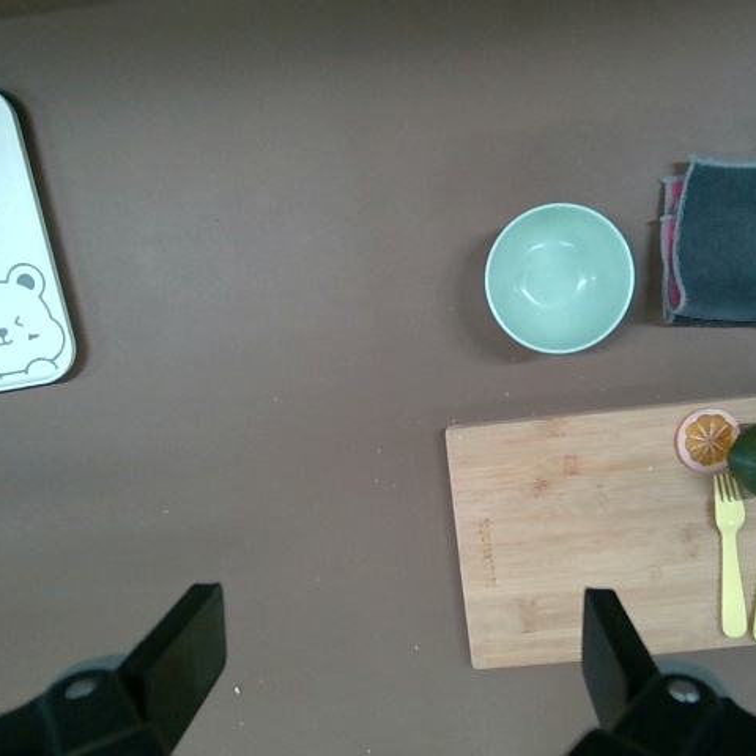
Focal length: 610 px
1. Is the breadth of the green bowl smaller than 20 cm?
yep
2. What is the depth value of the fork @ <731, 512>? Use a full sentence.
In this image, the depth of the fork @ <731, 512> is roughly 54.8 cm.
3. please estimate depth for the cutting board
Use a full sentence.
The estimated depth of the cutting board from the camera is 55.9 cm.
4. Estimate the camera's range to the orange slice. Use a full sentence.
The distance from the camera to the orange slice comes out to 54.1 cm.
